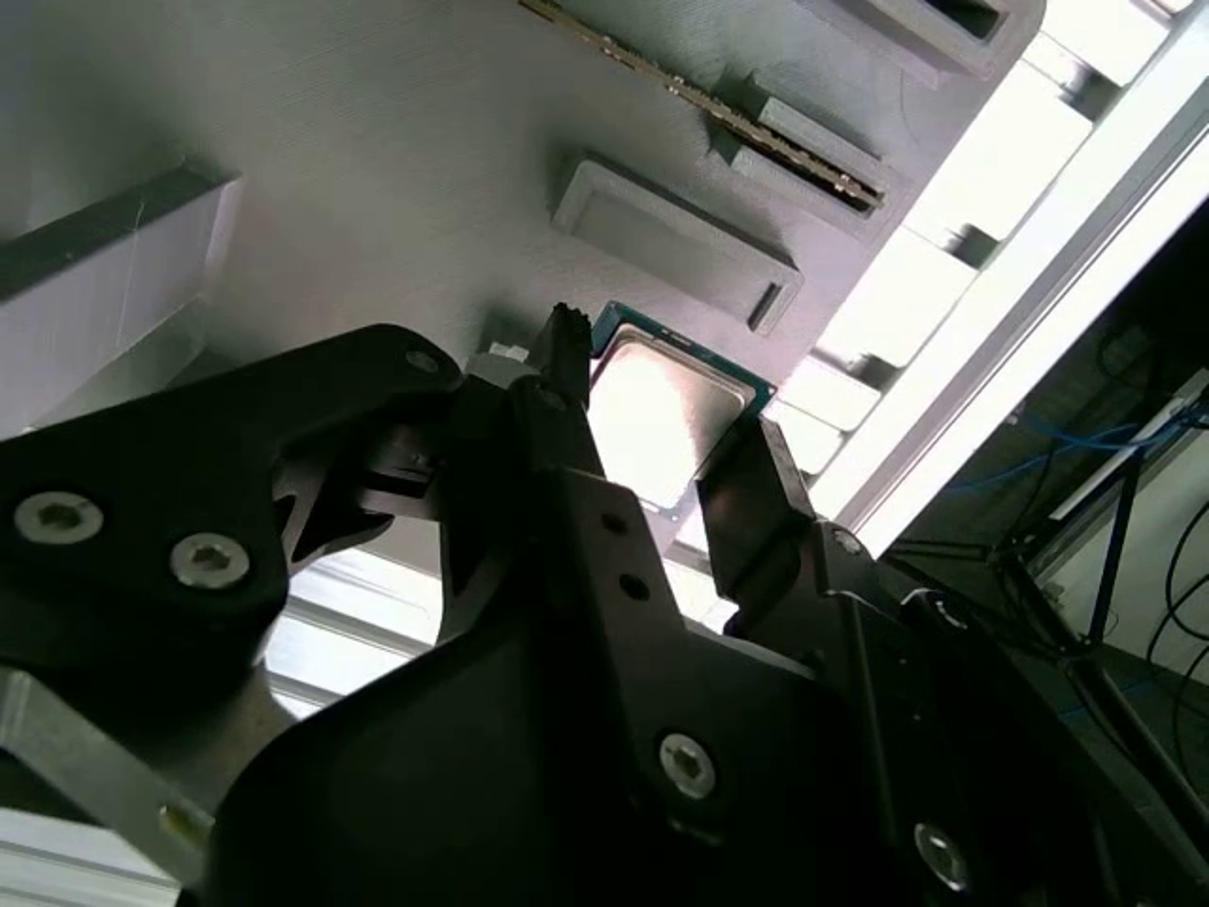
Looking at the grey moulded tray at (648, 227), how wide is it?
17 millimeters
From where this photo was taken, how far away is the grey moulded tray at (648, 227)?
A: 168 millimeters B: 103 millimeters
A
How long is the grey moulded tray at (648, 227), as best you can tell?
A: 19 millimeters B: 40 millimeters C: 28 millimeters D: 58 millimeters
D
